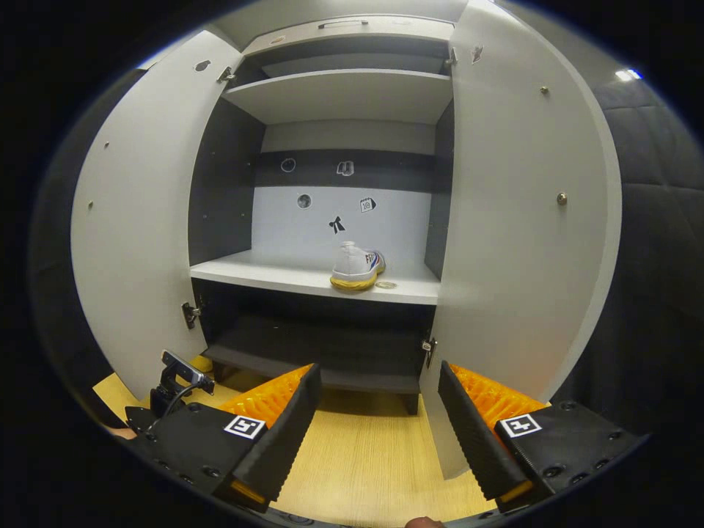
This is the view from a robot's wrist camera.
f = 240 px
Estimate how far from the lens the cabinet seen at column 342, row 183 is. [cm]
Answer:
Around 56.6 cm.
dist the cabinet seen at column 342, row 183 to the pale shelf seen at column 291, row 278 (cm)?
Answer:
Roughly 32.2 cm.
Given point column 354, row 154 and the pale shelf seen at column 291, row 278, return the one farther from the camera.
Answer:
Looks like point column 354, row 154.
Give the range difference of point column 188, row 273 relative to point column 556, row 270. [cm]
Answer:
About 27.7 cm.
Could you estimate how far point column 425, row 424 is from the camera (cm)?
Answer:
Roughly 35.0 cm from the viewpoint.
